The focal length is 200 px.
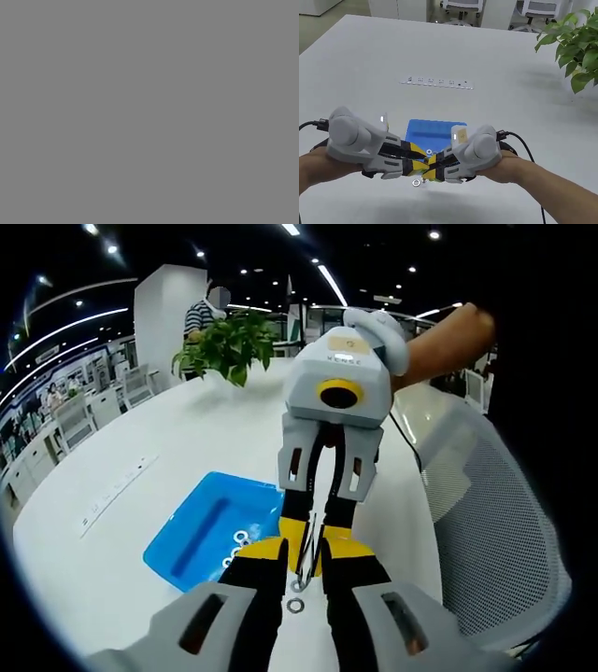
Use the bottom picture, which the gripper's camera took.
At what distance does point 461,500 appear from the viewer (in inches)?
9.91

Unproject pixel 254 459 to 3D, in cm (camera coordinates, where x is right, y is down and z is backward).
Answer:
(-9.7, 2.0, -38.5)

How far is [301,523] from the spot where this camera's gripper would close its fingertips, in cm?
2.6

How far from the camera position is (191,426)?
0.512 metres

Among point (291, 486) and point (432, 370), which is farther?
point (432, 370)

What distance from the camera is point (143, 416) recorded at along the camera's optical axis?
2.000ft

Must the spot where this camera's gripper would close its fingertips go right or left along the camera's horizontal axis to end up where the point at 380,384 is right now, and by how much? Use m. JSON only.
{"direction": "right", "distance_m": 0.040}

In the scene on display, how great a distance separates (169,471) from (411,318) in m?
6.585

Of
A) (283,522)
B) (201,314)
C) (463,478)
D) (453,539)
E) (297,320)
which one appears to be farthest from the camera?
(297,320)

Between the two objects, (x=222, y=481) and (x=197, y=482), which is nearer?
(x=222, y=481)

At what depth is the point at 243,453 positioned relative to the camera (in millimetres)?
403

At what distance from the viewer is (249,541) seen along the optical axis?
0.739 ft

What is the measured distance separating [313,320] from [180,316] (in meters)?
4.232

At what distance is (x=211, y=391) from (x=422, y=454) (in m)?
0.864

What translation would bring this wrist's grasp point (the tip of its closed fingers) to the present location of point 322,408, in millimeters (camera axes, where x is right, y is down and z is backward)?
(9, -87, -20)

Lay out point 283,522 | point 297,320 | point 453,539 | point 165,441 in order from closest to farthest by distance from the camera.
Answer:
point 283,522, point 453,539, point 165,441, point 297,320

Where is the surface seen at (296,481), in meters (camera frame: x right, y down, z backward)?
(-0.006, 0.025, -0.151)

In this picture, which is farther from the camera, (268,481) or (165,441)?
(165,441)

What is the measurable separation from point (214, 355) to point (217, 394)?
244 millimetres

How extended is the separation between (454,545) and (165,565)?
15.72 inches

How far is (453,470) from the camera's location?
0.986 ft

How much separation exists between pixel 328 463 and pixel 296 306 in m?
2.009

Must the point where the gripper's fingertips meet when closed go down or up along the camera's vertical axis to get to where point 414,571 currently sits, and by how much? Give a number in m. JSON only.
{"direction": "down", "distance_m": 0.095}

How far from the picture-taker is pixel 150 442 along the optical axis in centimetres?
43.7

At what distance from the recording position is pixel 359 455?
152 millimetres

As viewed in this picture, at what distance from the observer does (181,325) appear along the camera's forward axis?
7.178 feet

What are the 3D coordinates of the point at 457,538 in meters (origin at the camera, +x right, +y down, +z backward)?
(0.237, 0.137, -0.212)
